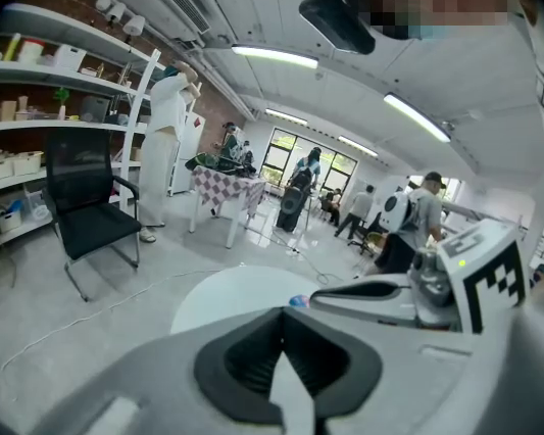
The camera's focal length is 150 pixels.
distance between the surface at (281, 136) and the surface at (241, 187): 406 cm
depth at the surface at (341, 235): 402 cm
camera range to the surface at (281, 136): 473 cm
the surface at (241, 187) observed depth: 147 cm
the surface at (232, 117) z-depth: 426 cm
